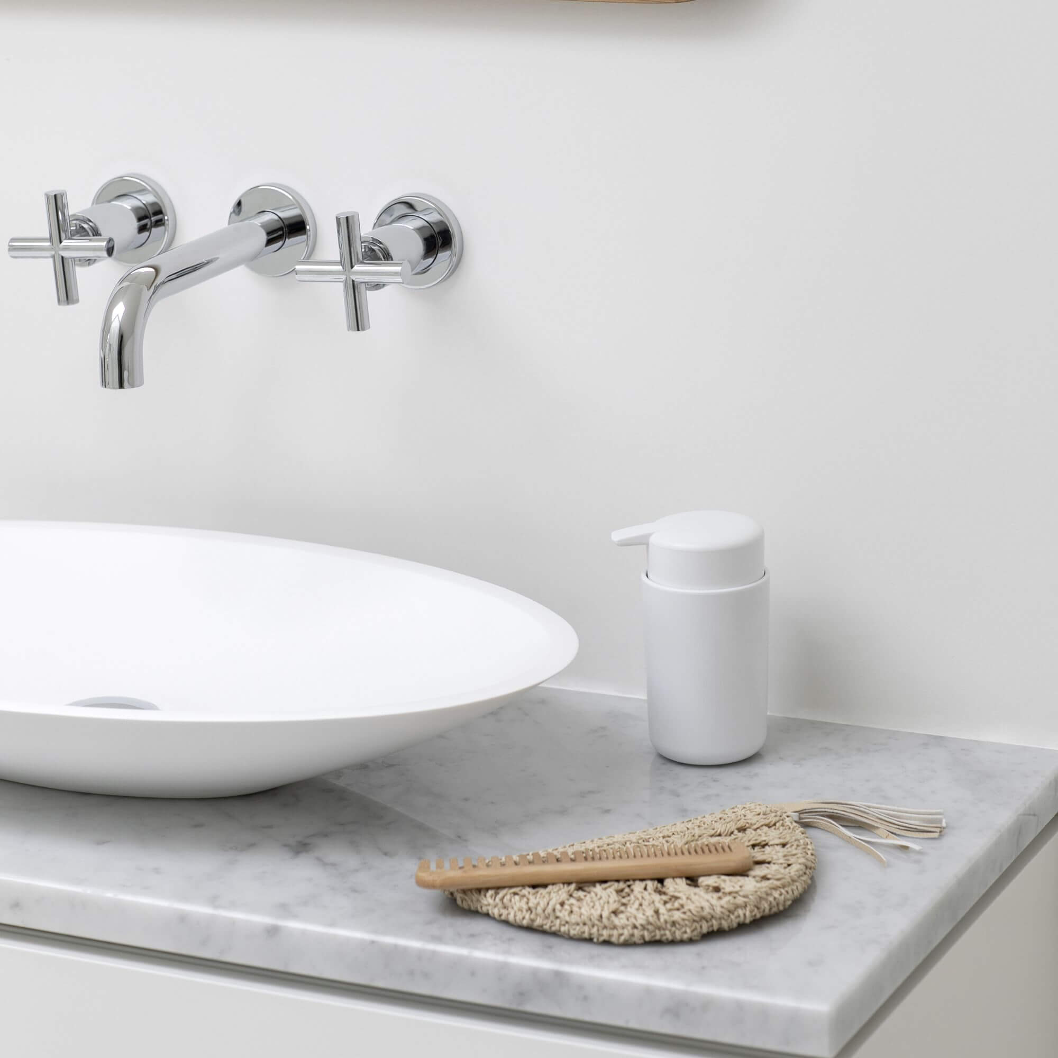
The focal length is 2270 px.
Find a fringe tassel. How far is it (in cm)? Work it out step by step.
Position in the image: (868, 820)
Opposite edges: (777, 807), (942, 830)
Apparent size = √((942 − 777)² + (830 − 807)²) = 167 px
True size ≈ 9.3 cm
Distance from the camera = focal length × true size / apparent size = 2270 × 9.3 / 167 = 126.4 cm
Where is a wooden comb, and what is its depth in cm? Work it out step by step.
Position in the image: (586, 865)
Opposite edges: (415, 878), (751, 856)
Apparent size = √((751 − 415)² + (878 − 856)²) = 337 px
True size ≈ 17.3 cm
Distance from the camera = focal length × true size / apparent size = 2270 × 17.3 / 337 = 116.5 cm
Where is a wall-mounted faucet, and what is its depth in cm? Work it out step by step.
Position in the image: (245, 239)
Opposite edges: (10, 255), (461, 239)
Apparent size = √((461 − 10)² + (255 − 239)²) = 451 px
True size ≈ 29.1 cm
Distance from the camera = focal length × true size / apparent size = 2270 × 29.1 / 451 = 146.5 cm
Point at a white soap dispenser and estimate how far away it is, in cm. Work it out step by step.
Position in the image: (705, 634)
Opposite edges: (697, 511), (712, 763)
Apparent size = √((712 − 697)² + (763 − 511)²) = 252 px
True size ≈ 14.9 cm
Distance from the camera = focal length × true size / apparent size = 2270 × 14.9 / 252 = 134.2 cm
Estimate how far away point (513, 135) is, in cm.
144.9
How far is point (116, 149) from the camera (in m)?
1.567
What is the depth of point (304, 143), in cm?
150.8
